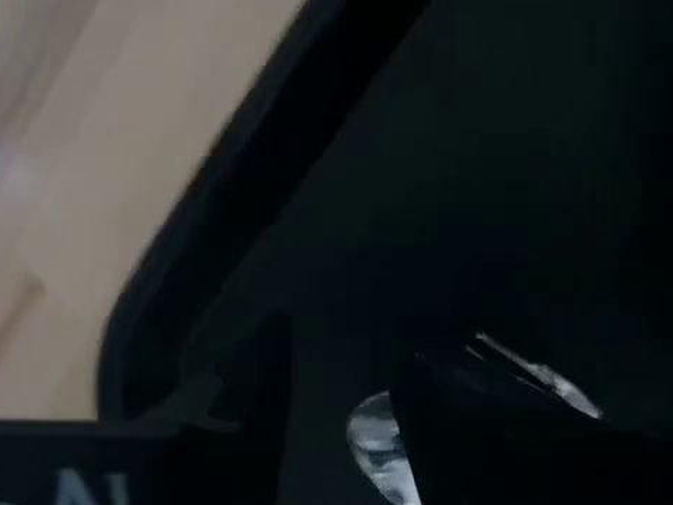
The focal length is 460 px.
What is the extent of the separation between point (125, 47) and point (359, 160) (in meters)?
0.097

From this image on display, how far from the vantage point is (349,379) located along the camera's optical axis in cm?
14.7

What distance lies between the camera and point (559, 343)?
0.424ft

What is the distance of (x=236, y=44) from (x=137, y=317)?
9.6cm

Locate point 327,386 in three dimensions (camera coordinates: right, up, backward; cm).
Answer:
(-0.3, -4.3, -14.9)

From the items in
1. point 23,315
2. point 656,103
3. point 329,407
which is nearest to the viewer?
point 656,103

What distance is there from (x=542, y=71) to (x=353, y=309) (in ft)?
0.275

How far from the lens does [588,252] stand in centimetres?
12.5

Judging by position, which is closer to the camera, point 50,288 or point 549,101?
point 549,101

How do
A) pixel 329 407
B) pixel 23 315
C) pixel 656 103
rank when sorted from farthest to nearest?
pixel 23 315, pixel 329 407, pixel 656 103

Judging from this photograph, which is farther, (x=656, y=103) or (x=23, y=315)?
(x=23, y=315)

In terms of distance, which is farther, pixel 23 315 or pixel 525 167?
pixel 23 315

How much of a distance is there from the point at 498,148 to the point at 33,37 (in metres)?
0.177

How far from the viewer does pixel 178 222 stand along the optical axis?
0.137 metres

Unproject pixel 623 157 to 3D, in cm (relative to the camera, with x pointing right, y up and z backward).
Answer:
(7.2, 2.4, -12.1)

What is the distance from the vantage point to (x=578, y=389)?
129mm

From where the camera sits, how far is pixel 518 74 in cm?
12.6

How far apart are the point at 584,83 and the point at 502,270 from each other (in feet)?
0.172

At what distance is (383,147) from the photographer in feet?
0.451

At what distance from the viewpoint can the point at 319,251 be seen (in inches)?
5.73

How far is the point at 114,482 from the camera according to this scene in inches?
1.30

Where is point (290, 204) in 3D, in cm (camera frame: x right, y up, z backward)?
(-1.5, 1.5, -14.7)

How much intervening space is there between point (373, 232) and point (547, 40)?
0.068 m
